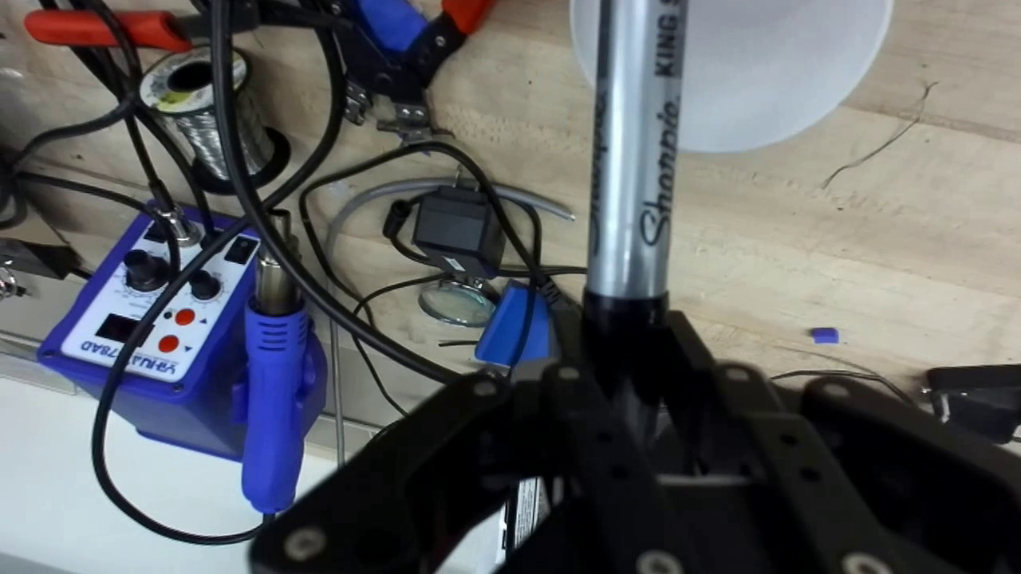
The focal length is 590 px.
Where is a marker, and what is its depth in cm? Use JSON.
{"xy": [634, 182], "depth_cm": 13.7}
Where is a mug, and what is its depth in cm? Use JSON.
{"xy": [774, 88], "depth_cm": 15.6}
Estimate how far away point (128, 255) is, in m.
0.377
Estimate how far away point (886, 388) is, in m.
0.418
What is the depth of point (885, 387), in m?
0.417
